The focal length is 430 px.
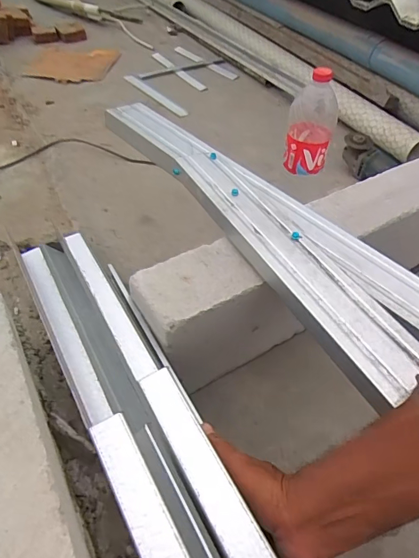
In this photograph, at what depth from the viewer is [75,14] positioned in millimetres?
1821

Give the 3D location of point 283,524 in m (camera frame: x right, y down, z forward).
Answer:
(0.059, 0.196, 0.339)

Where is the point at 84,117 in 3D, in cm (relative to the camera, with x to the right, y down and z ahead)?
(-35.2, -45.4, 119.8)

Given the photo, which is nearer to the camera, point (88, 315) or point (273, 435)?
point (88, 315)

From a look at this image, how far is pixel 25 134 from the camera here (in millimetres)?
1135

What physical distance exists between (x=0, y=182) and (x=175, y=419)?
2.784 feet

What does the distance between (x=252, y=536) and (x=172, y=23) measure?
6.196 feet

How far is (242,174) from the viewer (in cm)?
64.5

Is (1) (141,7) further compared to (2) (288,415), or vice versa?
(1) (141,7)

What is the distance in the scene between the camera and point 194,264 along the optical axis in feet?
1.82

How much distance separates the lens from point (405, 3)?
3.132ft

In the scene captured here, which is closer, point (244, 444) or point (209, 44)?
point (244, 444)

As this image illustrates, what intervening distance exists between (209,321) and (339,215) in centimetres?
27.0

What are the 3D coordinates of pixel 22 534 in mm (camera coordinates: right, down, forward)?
(-104, 142, 236)

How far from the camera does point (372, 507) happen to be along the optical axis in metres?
0.31

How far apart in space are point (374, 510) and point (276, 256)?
0.938ft

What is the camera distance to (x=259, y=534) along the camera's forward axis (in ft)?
1.02

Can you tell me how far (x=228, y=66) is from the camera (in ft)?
4.78

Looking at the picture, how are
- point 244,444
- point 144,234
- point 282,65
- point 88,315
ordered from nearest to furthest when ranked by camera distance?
point 88,315
point 244,444
point 144,234
point 282,65

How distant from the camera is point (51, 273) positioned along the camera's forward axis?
55.8 cm

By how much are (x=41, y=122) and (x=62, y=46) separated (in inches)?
23.07

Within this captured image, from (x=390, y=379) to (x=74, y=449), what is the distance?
30.5 centimetres

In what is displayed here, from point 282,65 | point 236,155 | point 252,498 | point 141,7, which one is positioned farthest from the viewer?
point 141,7
